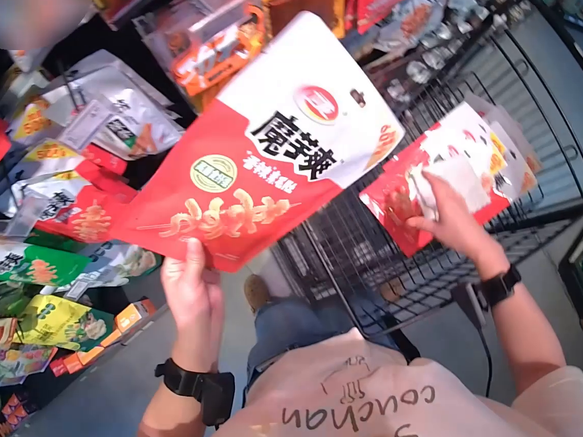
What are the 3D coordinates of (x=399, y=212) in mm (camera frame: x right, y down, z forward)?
(222, -12, 624)

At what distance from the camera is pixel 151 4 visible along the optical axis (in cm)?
34.0

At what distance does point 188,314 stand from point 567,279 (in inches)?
67.31

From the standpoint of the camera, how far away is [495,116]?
0.555 meters

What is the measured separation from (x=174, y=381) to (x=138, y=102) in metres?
0.383

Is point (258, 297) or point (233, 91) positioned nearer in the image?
point (233, 91)

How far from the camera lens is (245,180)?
26.4cm

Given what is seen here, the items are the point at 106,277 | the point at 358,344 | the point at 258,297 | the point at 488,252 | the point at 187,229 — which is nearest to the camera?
the point at 187,229

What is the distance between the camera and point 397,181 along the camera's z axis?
2.037 ft

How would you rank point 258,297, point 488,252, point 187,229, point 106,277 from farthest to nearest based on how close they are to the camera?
point 258,297 → point 106,277 → point 488,252 → point 187,229

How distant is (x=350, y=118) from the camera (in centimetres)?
24.5

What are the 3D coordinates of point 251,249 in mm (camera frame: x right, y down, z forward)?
(-46, 36, 355)

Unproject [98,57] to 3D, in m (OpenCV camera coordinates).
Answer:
(-0.283, -0.226, 0.345)

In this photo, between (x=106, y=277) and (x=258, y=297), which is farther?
(x=258, y=297)

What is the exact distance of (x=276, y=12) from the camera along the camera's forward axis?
45.8 cm

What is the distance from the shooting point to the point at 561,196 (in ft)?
2.053

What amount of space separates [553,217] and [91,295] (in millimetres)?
1394

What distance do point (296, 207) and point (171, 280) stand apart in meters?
0.152

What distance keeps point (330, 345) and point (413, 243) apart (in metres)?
0.308

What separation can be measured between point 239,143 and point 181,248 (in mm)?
136

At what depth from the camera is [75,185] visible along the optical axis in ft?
1.282

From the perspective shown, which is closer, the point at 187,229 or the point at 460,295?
the point at 187,229

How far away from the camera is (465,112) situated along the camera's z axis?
0.582m
